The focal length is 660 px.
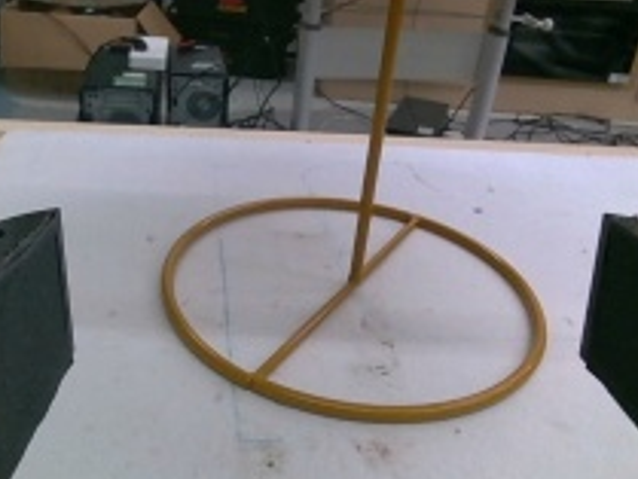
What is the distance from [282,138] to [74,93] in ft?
7.295

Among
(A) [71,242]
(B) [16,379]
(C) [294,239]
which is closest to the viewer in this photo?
(B) [16,379]

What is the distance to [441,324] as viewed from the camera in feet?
0.912

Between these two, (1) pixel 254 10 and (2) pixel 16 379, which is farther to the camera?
(1) pixel 254 10

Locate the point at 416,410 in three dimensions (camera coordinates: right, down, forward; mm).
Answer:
(32, 57, 228)

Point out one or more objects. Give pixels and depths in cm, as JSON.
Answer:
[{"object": "thin upright rod", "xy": [386, 80], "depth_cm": 24.9}]

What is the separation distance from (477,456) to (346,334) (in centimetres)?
6.9

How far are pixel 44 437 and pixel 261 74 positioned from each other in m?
2.669

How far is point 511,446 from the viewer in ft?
0.734

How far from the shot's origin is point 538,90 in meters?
2.799

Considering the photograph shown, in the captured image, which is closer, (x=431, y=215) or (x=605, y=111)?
(x=431, y=215)

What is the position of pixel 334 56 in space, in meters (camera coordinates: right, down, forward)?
(0.041, -0.533, 1.920)

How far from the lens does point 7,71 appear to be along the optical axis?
2.532m

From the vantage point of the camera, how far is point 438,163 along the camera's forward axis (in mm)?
437

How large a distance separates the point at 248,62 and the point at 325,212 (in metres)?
2.502

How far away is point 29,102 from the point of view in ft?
7.515

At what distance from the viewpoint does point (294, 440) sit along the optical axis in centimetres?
21.3

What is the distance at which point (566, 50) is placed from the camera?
275.7cm
